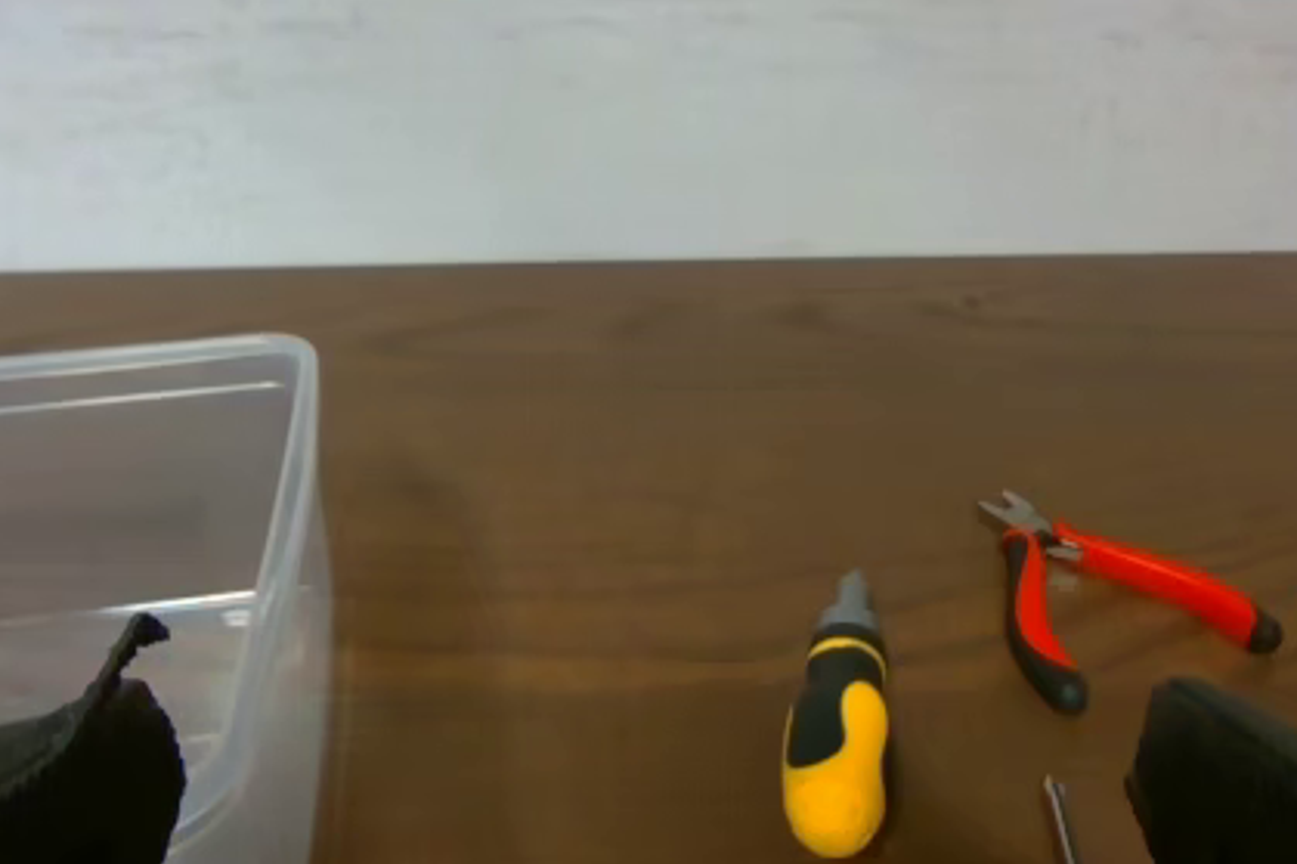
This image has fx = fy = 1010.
I need the width of the yellow-handled screwdriver at pixel (837, 720). Answer in cm.
2.6 centimeters wide.

Say the depth of the yellow-handled screwdriver at pixel (837, 720). Answer in cm.
The yellow-handled screwdriver at pixel (837, 720) sits about 27.3 centimeters away.

